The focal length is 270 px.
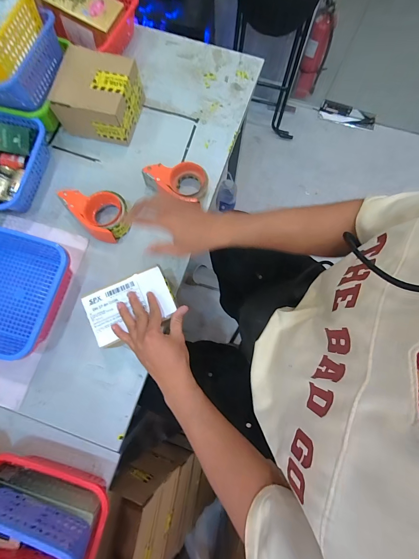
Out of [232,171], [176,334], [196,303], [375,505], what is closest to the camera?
[375,505]

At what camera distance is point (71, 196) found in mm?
575

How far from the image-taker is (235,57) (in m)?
0.73

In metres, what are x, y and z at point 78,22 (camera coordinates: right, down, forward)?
(-0.302, -0.592, 0.632)

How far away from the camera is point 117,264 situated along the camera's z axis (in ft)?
2.02

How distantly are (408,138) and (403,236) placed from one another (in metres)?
1.76

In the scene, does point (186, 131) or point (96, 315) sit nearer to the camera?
point (96, 315)

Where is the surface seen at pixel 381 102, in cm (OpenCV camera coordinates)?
(108.3, -111.7, 172.9)

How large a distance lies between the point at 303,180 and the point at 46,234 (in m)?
1.37

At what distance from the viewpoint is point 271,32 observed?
1.14m

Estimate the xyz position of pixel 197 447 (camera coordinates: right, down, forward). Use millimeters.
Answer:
(-17, 243, 395)

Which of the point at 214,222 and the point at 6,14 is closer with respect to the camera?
the point at 214,222

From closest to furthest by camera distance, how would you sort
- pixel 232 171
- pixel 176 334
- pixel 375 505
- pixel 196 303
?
pixel 375 505, pixel 176 334, pixel 232 171, pixel 196 303

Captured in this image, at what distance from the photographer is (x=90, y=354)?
568 mm

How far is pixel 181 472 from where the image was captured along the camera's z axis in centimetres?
73.2

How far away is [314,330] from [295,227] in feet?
0.52

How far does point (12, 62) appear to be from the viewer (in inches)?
20.71

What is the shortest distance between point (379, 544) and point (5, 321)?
25.14 inches

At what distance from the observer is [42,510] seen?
41.1 cm

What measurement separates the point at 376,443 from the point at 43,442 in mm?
578

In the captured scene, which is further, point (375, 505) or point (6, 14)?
point (6, 14)

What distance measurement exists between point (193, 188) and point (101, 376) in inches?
18.04

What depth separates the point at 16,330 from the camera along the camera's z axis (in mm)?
544
